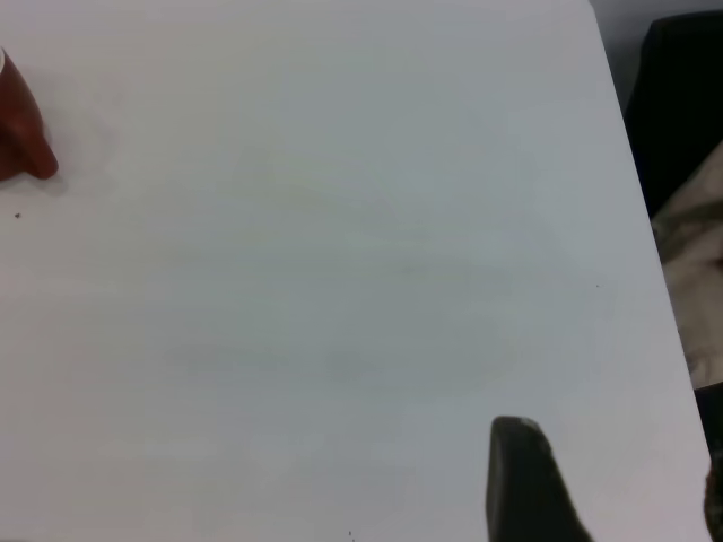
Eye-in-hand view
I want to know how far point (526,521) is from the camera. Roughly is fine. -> It's about 90 millimeters away.
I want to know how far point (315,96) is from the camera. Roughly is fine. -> It's about 622 millimeters away.
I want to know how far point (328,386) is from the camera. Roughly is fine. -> It's about 483 millimeters away.
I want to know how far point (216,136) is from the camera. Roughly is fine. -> It's about 590 millimeters away.
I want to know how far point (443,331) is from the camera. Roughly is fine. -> It's about 511 millimeters away.
